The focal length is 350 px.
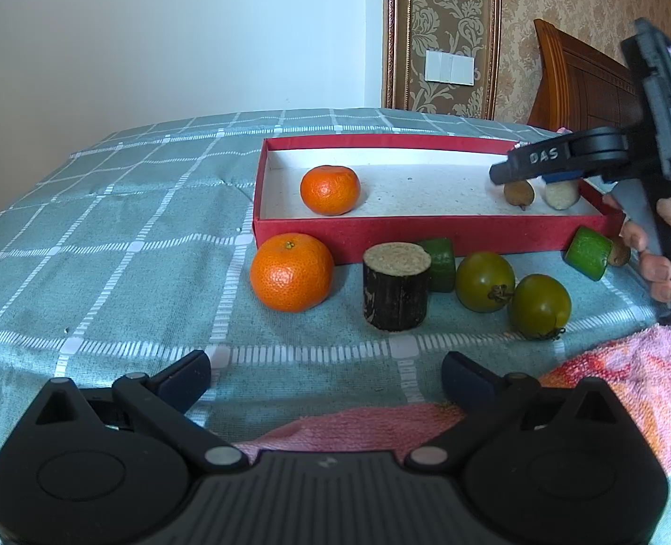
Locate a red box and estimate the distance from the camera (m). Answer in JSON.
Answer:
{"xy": [383, 232], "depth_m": 0.205}

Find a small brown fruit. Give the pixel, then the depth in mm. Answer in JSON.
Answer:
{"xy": [519, 192], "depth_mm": 292}

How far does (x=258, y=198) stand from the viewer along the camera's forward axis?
23.3cm

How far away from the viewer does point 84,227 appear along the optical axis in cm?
26.3

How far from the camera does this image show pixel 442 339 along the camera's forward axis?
0.550 feet

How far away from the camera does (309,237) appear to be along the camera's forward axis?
185mm

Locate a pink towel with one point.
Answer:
(632, 385)

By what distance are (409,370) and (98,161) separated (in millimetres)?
522

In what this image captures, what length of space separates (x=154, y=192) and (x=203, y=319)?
206 mm

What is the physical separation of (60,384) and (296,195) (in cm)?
25.2

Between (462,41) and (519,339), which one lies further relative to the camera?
(462,41)

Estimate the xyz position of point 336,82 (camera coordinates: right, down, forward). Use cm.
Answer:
(0.5, -51.0, 84.9)

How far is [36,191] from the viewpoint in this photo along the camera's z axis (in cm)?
35.2

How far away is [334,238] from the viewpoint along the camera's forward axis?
0.205 m

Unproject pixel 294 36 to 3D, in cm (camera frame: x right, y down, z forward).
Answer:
(-10.1, -59.6, 74.1)

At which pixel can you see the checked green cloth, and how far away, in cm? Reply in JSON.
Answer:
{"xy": [101, 254], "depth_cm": 23.0}

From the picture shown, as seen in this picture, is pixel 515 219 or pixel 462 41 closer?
pixel 515 219

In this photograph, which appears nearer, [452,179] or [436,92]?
[452,179]

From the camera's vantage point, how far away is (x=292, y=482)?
0.176ft

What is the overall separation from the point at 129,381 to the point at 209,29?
882 mm

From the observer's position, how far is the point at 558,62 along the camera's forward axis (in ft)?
2.854

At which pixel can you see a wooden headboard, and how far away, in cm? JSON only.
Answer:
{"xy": [580, 84], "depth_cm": 94.4}

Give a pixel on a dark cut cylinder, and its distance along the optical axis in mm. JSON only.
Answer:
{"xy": [395, 286], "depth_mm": 161}
